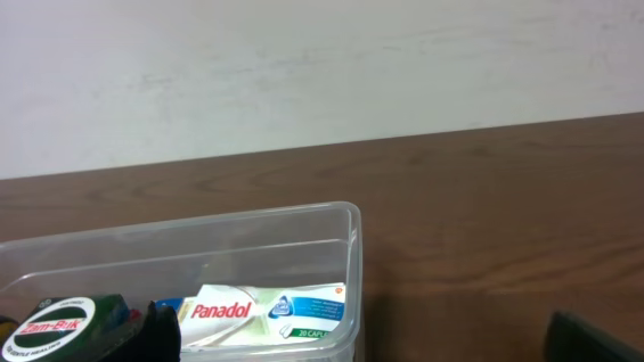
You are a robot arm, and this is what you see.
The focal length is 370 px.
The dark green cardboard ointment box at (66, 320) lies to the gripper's left.
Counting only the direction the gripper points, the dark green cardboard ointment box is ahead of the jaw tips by 13.1 cm.
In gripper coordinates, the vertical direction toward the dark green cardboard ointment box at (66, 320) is down.
